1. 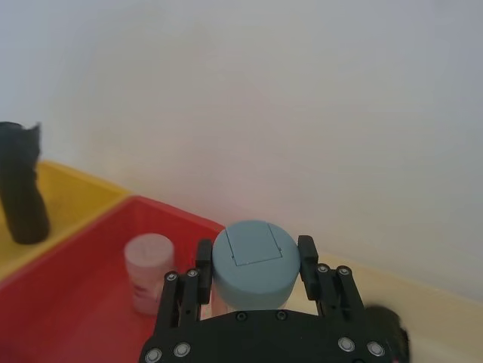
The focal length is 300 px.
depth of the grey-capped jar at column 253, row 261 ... 6.1 inches.
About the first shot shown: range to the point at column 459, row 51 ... 11.0 inches.
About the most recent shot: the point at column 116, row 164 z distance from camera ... 20.3 inches.
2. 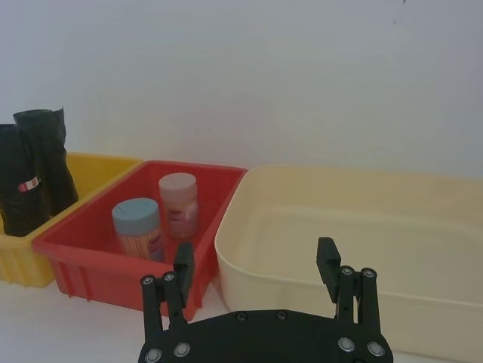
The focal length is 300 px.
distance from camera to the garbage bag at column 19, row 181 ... 14.0 inches.
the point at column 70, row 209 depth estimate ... 14.1 inches.
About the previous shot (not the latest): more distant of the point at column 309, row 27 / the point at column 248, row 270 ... The point at column 309, row 27.
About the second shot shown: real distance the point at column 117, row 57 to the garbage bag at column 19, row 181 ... 10.7 inches.
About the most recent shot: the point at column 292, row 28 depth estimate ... 17.3 inches.
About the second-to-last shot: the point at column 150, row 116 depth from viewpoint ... 17.5 inches.
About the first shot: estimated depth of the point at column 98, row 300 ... 13.6 inches.
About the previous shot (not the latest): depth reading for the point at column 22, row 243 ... 15.7 inches.
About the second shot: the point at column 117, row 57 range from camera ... 20.2 inches.
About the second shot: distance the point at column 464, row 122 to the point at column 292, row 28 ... 11.6 inches.
